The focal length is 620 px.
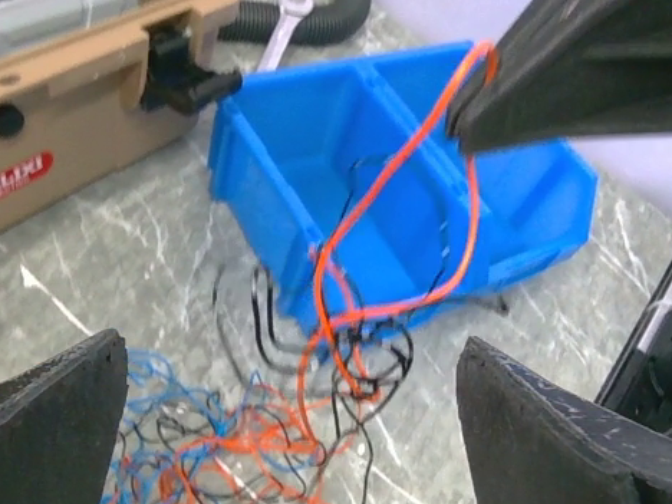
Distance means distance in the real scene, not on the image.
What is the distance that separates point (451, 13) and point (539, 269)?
420mm

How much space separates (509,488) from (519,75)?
0.10m

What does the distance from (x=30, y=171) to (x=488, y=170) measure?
450mm

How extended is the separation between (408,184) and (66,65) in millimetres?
295

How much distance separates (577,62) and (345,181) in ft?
1.60

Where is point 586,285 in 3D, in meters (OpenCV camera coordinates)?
(0.263, 0.035, 0.658)

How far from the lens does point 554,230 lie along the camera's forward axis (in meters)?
0.63

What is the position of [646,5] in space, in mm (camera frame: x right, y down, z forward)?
(74, -59, 151)

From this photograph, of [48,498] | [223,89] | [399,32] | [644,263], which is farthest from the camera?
[399,32]

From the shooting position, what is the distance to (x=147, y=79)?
0.47 meters

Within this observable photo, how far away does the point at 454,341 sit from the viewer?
1.861ft

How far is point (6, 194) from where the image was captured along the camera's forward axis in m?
0.47

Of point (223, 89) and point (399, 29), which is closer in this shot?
point (223, 89)

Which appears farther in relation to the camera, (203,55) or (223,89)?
(203,55)

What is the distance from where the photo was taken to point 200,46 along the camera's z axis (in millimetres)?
491

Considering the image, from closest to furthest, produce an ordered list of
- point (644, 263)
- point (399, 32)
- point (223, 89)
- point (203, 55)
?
point (223, 89) → point (203, 55) → point (644, 263) → point (399, 32)

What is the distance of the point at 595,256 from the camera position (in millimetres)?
691

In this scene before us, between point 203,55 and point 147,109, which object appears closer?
point 147,109

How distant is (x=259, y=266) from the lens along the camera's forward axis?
0.56 metres

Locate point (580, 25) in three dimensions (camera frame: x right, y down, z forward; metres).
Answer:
(0.058, -0.053, 0.149)

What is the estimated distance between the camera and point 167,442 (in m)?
0.44

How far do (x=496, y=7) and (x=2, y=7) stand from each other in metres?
0.59

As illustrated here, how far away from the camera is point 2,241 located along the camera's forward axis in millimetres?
499
